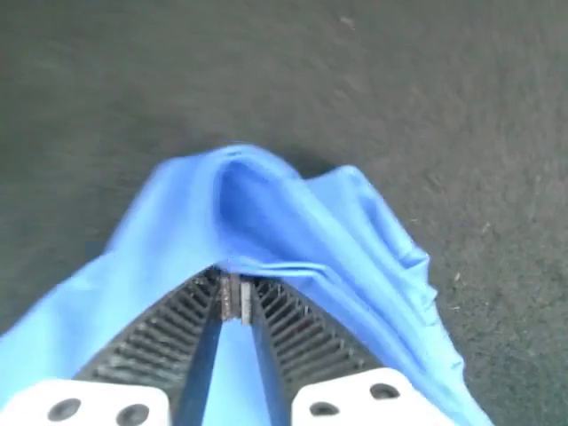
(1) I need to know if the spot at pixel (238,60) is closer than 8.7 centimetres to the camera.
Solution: no
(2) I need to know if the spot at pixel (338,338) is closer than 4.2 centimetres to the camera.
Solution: no
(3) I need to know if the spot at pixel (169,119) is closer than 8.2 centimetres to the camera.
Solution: no
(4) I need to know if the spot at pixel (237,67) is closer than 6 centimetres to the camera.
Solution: no
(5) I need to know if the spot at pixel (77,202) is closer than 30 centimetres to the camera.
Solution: yes
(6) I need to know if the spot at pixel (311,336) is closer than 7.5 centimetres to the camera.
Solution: no
